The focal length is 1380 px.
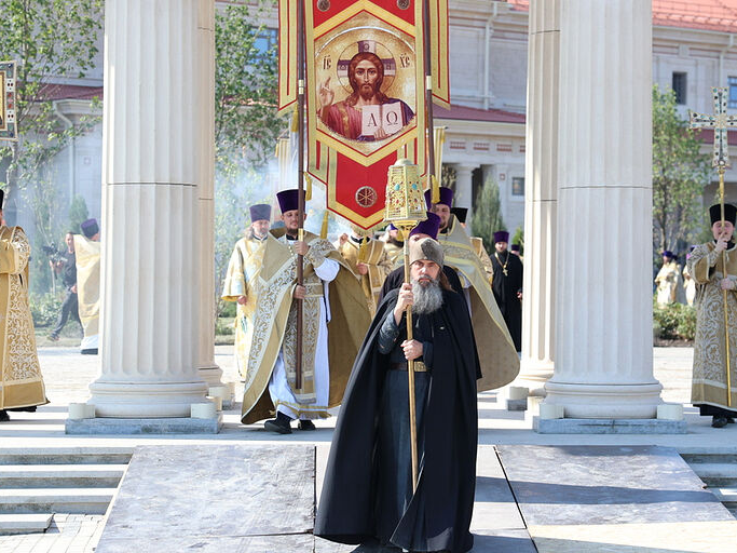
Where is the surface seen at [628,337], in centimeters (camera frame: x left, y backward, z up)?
(-212, -1123, -50)

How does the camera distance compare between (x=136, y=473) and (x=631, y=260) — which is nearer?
(x=136, y=473)

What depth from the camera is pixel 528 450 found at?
10.1 metres

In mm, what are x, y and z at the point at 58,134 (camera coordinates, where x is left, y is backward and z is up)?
(6544, -29417, 3000)

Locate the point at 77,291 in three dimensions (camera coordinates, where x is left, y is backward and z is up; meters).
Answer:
(4.96, -23.68, -0.25)

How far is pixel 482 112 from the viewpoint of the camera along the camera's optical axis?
41294 millimetres

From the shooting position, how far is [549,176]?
13.9m

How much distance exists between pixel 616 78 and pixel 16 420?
5.86m

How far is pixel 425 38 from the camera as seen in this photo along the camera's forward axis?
11796mm

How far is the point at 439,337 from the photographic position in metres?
7.97

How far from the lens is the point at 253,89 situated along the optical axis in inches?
1383

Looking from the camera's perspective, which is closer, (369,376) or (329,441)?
(369,376)

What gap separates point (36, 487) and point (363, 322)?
326cm

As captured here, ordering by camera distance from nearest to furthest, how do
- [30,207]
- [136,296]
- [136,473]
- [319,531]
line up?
[319,531]
[136,473]
[136,296]
[30,207]

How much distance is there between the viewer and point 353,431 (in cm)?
789

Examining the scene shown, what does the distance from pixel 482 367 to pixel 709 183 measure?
34608mm

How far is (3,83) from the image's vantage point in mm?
11906

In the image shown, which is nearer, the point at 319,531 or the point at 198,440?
the point at 319,531

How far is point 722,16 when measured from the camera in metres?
47.9

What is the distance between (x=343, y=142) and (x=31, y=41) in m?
16.0

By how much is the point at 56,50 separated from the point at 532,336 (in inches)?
887

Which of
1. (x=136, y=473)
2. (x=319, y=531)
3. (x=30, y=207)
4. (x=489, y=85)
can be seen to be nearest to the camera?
(x=319, y=531)

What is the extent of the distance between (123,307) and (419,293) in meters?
3.85
